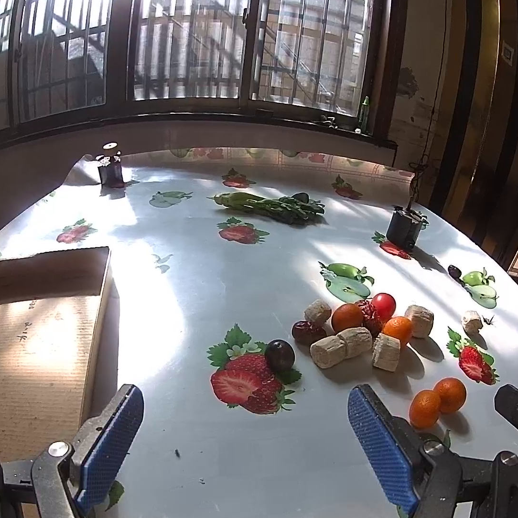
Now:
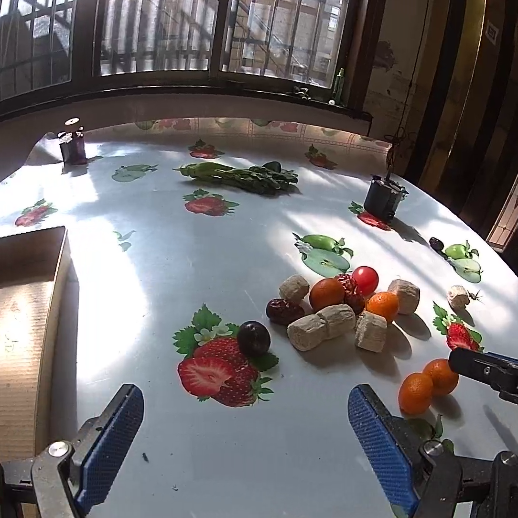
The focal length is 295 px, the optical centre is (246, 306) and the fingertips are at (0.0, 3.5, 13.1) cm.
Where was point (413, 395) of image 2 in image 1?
[422, 410]
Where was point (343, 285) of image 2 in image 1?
[362, 310]
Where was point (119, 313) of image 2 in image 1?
[158, 328]
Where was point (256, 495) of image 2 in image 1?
[273, 493]
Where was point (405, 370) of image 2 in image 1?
[417, 388]
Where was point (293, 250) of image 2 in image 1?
[318, 277]
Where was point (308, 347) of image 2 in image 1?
[328, 365]
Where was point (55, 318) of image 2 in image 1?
[98, 329]
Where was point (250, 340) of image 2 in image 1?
[276, 357]
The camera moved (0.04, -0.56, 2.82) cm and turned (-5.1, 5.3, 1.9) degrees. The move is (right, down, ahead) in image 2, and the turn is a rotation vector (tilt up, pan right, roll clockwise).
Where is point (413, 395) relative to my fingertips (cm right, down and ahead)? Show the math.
Same point in image 1: (422, 410)
Lens distortion: too large to triangulate
Estimated depth ≈ 18.7 cm
Right of the camera ≈ 12.5 cm
Down from the camera ≈ 6.7 cm
Offset = (right, down, depth) - fingertips = (12.5, 6.7, 18.7) - (0.0, 3.5, 13.1) = (12.5, 3.2, 5.6) cm
Would the fingertips close on that exact spot? no
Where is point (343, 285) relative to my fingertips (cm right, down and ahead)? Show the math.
Same point in image 1: (362, 310)
Lens distortion: too large to triangulate
Estimated depth ≈ 26.0 cm
Right of the camera ≈ 8.9 cm
Down from the camera ≈ -1.9 cm
Offset = (right, down, depth) - fingertips = (8.9, -1.9, 26.0) - (0.0, 3.5, 13.1) = (8.9, -5.4, 12.9) cm
Would the fingertips close on that exact spot? no
